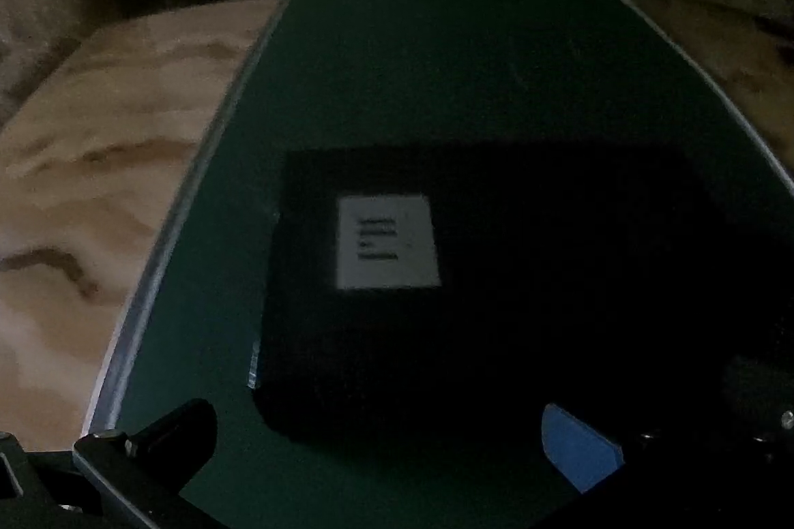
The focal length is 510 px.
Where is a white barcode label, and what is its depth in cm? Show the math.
Pixel: (386, 234)
Edge pixels: (338, 242), (434, 241)
Size in pixels = √((434 - 338)² + (242 - 241)²) = 96 px
Real size ≈ 4.8 cm
Distance from the camera = focal length · real size / size in pixels = 510 · 4.8 / 96 = 25.5 cm
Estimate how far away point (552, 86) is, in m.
0.469
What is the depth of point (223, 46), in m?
0.600
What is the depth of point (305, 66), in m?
0.513
